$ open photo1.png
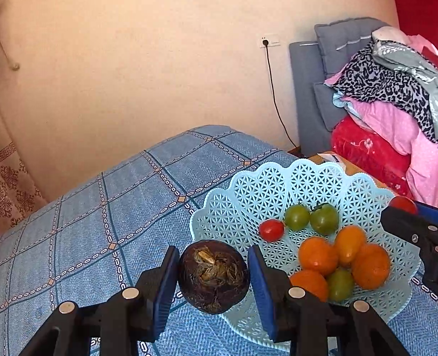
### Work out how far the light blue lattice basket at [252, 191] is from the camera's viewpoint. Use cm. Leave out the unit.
25.8

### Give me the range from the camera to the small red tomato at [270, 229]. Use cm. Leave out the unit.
21.8

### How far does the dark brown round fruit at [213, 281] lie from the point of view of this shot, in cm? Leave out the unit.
9.8

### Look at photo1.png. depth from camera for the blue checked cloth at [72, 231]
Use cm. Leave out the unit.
32.3

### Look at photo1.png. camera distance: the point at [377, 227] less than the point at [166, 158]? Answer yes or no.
yes

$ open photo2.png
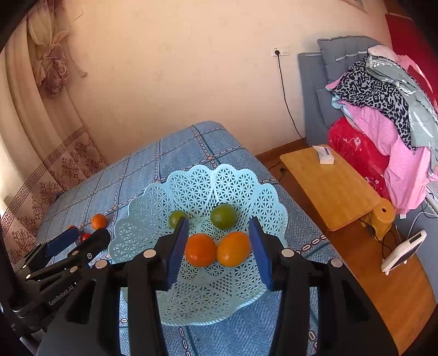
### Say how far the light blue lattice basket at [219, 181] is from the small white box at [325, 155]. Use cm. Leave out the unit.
87.1

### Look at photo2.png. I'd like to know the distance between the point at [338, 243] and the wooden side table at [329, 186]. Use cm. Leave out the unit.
33.2

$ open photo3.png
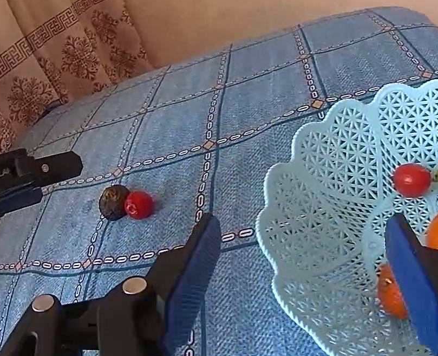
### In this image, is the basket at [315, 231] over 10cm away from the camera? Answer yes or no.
yes

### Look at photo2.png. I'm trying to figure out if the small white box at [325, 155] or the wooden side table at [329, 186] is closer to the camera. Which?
wooden side table

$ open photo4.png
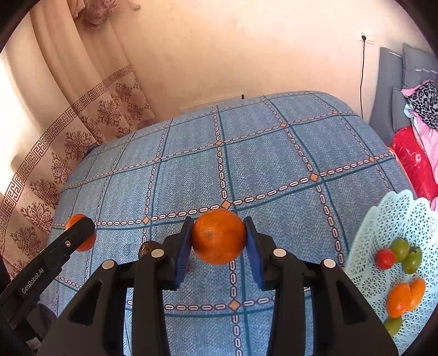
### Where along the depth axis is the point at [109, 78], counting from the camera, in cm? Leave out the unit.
68.2

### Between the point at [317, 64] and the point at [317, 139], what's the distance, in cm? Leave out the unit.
92.1

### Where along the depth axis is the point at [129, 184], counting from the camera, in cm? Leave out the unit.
29.4

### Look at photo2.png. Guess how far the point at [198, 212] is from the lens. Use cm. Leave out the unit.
25.5

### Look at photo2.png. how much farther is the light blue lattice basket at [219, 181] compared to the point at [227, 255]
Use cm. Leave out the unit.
8.7

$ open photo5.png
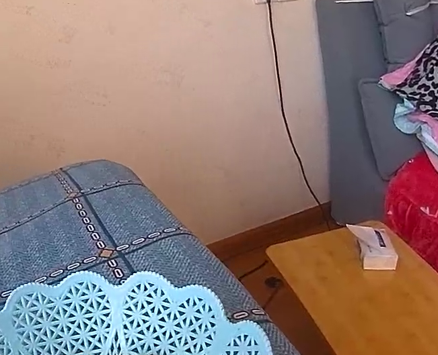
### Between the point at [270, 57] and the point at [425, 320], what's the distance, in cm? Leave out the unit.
92.2

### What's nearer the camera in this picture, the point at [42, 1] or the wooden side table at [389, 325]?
wooden side table at [389, 325]

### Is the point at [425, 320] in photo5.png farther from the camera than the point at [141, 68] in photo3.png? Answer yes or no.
no

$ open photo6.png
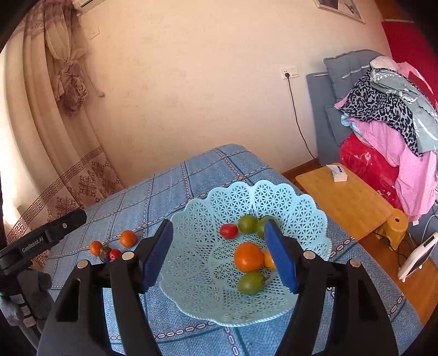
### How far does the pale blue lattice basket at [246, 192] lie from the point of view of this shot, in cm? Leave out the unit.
27.6

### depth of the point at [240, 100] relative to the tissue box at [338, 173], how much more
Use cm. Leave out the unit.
28.8

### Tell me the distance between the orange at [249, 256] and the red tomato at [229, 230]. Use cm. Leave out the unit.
6.4

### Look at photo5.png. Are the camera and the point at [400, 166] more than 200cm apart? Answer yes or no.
no

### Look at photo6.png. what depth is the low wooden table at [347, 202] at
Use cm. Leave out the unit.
67.3

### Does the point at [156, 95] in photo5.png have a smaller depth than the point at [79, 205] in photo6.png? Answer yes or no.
no

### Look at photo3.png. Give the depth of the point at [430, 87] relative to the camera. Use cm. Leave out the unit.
20.8

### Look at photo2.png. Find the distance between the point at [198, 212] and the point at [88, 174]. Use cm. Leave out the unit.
113.5

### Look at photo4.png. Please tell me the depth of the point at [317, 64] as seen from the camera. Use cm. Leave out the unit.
71.7

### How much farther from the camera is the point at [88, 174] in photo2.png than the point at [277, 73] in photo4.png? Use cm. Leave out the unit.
13.5

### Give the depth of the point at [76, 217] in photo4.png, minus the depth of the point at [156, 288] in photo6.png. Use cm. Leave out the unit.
-9.3

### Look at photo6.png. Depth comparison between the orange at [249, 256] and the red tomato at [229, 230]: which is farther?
red tomato

